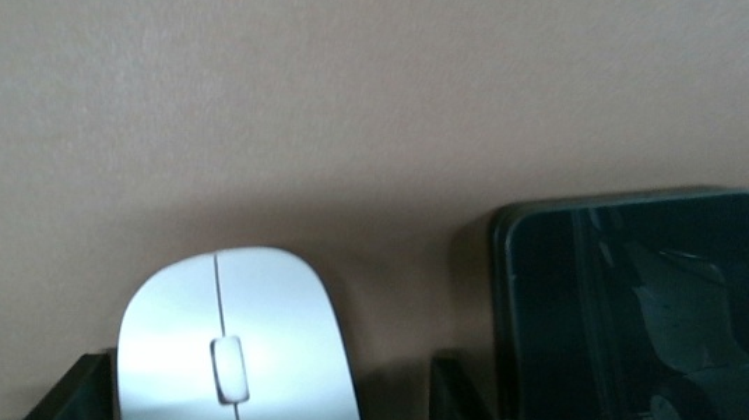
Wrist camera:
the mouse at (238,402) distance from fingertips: 3.7 cm
